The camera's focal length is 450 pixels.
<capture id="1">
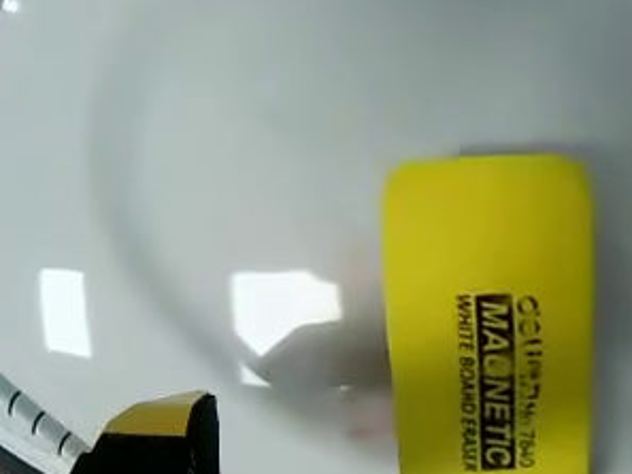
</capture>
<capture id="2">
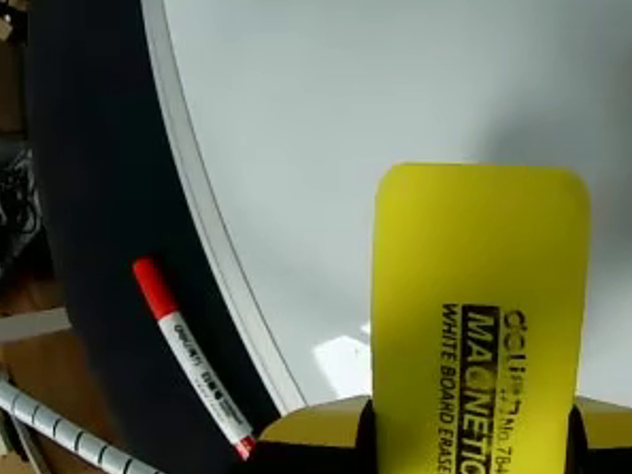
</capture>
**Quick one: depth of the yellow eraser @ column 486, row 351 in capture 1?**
Approximately 9.5 cm.

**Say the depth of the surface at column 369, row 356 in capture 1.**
Approximately 13.3 cm.

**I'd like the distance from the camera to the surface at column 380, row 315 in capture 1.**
Approximately 13.1 cm.

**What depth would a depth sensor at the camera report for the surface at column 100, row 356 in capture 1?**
Approximately 17.6 cm.

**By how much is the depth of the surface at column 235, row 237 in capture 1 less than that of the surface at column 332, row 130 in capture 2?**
6.5 cm.

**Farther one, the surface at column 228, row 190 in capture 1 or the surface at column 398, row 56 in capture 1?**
The surface at column 228, row 190 in capture 1.

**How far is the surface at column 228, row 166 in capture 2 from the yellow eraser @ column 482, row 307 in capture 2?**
Approximately 17.8 cm.

